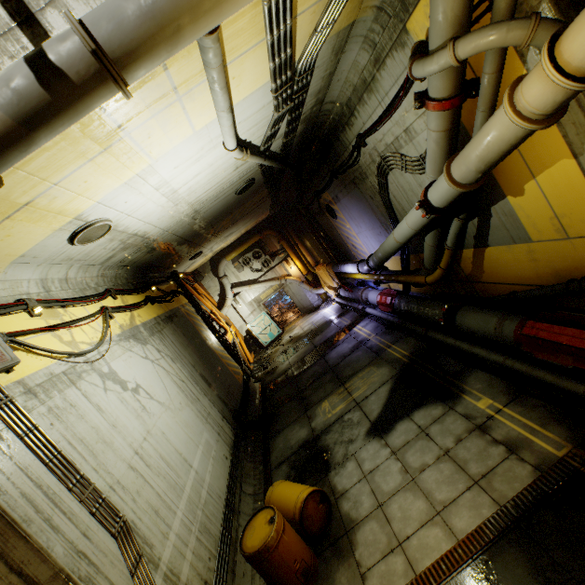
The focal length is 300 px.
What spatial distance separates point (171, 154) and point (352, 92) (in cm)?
486

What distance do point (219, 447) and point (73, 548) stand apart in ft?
15.4

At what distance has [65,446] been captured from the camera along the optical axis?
13.8ft

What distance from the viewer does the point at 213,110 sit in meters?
4.94

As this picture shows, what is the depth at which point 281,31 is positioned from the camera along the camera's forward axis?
4061 mm

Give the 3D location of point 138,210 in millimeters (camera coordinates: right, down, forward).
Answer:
(-3342, -1768, 6450)

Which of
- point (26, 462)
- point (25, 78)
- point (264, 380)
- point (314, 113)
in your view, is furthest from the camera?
point (264, 380)

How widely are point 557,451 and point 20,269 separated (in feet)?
30.0

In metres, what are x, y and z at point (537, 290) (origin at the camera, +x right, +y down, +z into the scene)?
(4.89, -0.05, 5.95)

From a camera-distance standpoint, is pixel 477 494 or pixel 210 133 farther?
pixel 210 133

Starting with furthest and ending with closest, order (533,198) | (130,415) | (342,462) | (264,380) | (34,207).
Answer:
(264,380) → (342,462) → (130,415) → (533,198) → (34,207)

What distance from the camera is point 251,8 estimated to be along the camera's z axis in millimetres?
3574

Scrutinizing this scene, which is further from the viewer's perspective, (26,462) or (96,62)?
(26,462)

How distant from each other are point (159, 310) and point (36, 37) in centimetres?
870

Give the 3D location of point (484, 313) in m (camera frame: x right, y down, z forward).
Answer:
(4.38, 0.48, 6.80)

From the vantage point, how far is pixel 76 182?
4279 millimetres

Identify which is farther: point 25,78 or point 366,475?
point 366,475

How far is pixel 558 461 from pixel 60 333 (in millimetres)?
8325

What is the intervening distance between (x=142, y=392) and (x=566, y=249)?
870 cm

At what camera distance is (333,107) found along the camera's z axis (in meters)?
8.33

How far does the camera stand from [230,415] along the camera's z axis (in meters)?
9.99

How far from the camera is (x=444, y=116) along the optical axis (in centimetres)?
473

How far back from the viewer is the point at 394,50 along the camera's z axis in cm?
557
